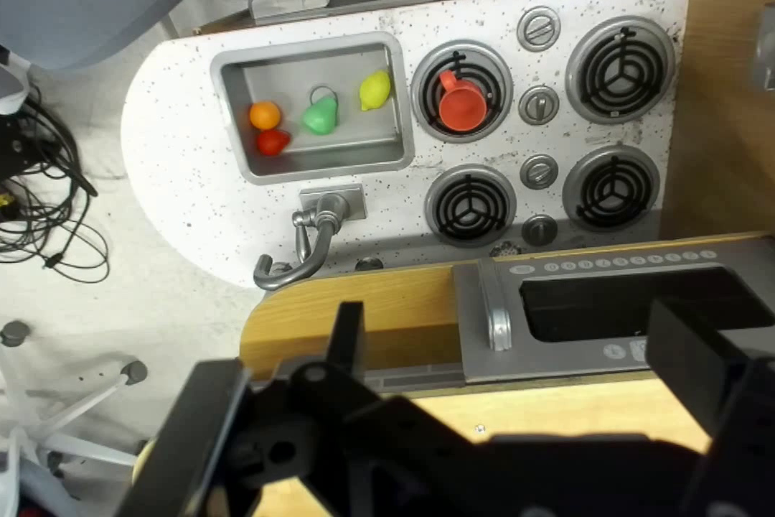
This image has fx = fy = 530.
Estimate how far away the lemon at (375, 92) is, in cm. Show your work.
True size ≈ 4.6 cm
Edges: (372, 73), (378, 108)
Size in the image = sqrt((378 - 372)^2 + (108 - 73)^2) = 36 px
Depth = focal length * true size / size in the image = 530 * 4.6 / 36 = 67.7 cm
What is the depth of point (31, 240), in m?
1.45
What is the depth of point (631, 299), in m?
0.46
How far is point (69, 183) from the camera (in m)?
1.36
